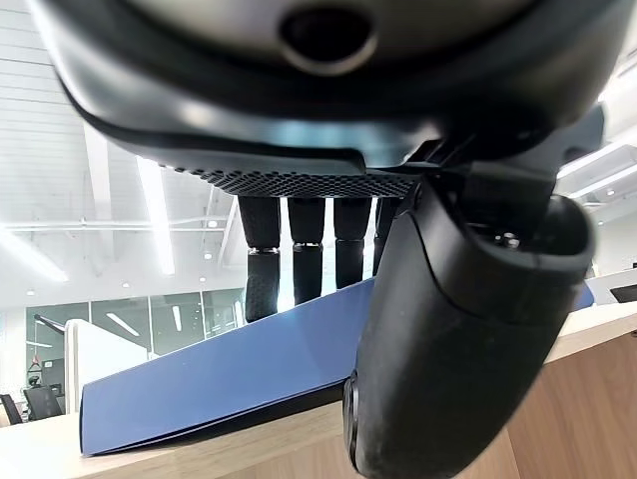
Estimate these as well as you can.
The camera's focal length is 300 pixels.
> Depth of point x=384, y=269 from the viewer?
6.9 cm
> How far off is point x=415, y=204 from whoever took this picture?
6.2 cm
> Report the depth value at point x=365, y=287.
12.1 cm
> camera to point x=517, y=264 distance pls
4.8 cm
